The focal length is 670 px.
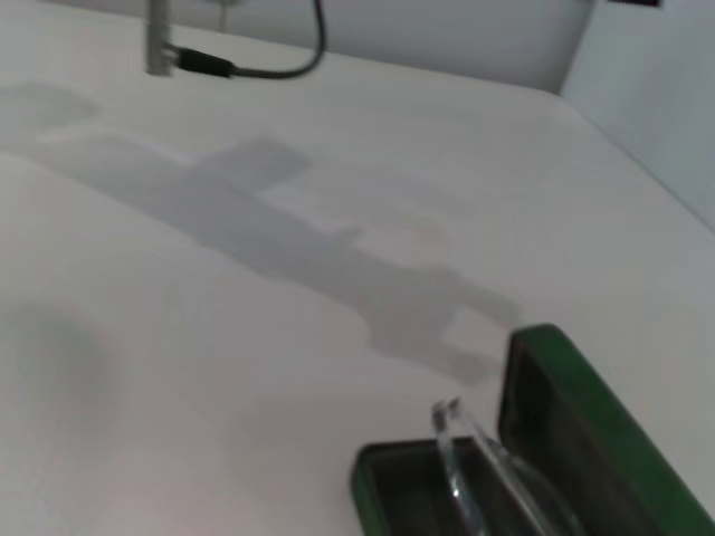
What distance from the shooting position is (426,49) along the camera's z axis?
653mm

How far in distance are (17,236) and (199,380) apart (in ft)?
0.386

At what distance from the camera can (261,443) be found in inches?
10.10

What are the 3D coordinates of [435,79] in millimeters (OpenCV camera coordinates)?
(67, -182, 649)

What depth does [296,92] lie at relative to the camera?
1.773 feet

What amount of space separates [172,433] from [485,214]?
0.277m

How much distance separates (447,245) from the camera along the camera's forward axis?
41.4 centimetres

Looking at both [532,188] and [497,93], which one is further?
[497,93]

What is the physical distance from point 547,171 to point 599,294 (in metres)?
0.161

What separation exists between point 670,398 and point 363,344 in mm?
164

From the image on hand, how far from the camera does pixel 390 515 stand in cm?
23.4

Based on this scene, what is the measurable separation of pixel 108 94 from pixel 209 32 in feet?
0.550

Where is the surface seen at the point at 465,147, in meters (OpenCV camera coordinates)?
(0.080, -0.098, 0.541)

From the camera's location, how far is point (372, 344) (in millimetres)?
320

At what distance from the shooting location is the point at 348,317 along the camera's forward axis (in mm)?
330

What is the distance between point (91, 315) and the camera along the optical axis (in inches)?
11.21

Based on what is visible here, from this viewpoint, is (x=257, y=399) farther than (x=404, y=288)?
No

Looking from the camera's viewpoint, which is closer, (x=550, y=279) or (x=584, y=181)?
(x=550, y=279)

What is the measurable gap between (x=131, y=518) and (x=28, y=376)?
0.233 ft

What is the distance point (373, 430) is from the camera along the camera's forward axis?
27.7cm

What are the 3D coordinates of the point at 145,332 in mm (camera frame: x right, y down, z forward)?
(-92, 26, 285)

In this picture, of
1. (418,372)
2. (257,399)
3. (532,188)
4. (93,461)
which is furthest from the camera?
(532,188)

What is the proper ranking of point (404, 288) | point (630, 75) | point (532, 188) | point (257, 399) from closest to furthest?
point (257, 399) → point (404, 288) → point (532, 188) → point (630, 75)
